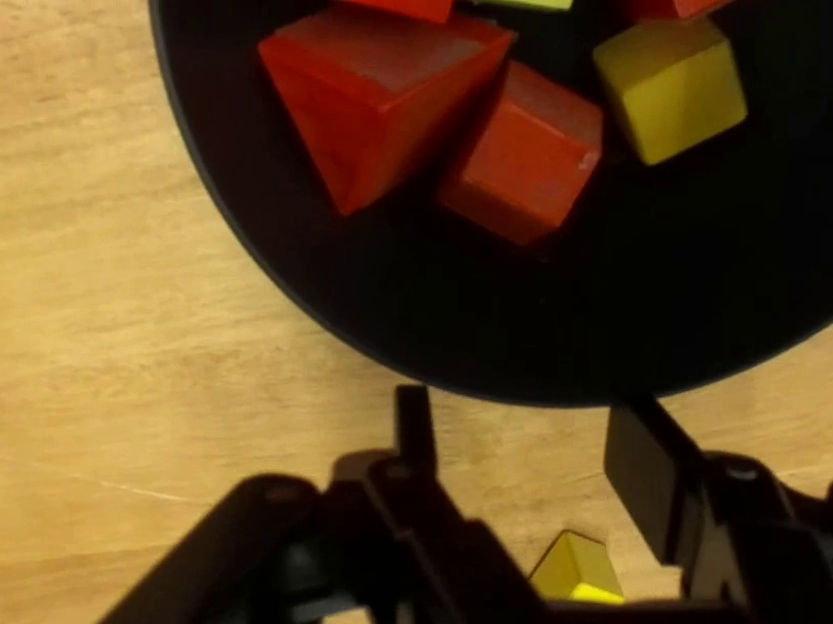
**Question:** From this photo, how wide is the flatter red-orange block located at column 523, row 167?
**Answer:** It's about 0.029 meters across.

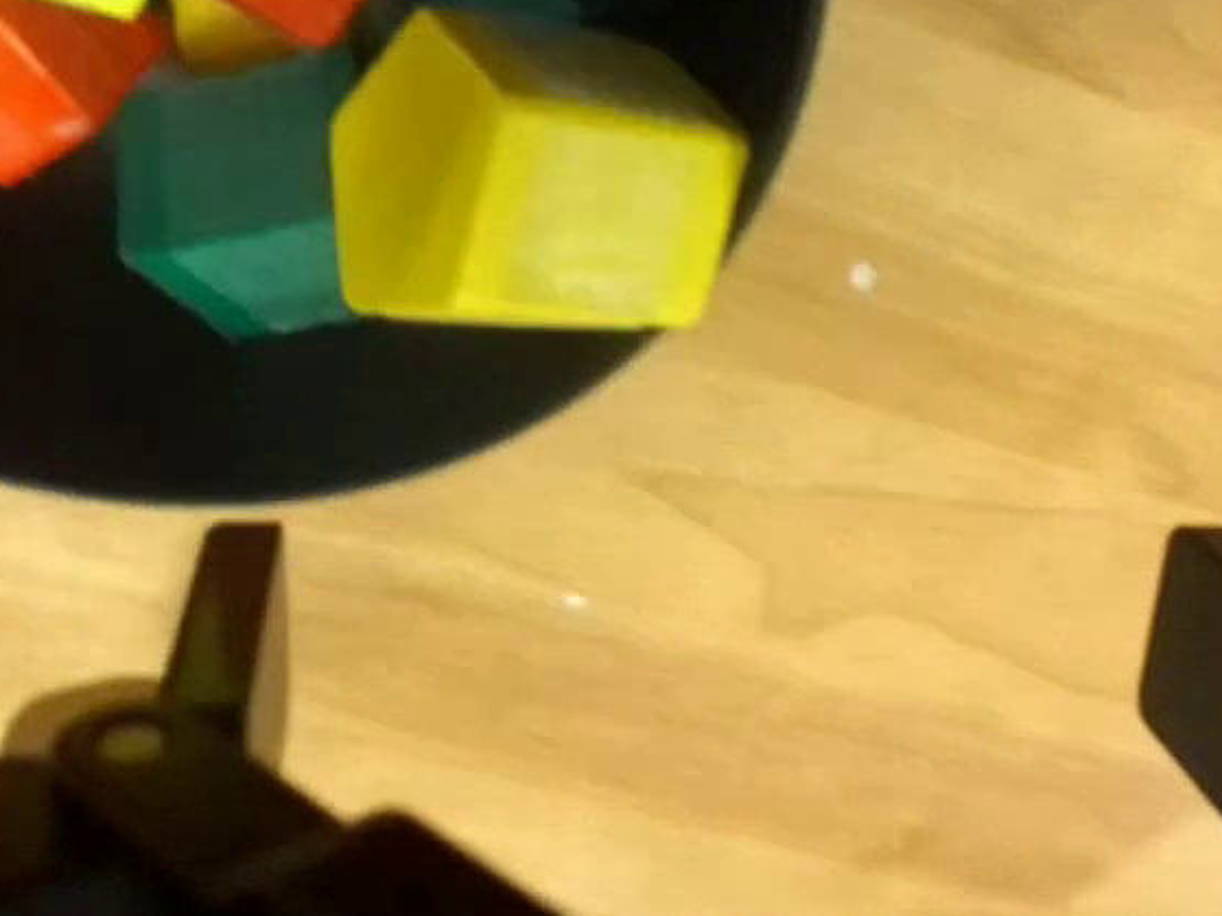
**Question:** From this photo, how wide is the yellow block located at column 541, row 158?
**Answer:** It's about 0.053 meters across.

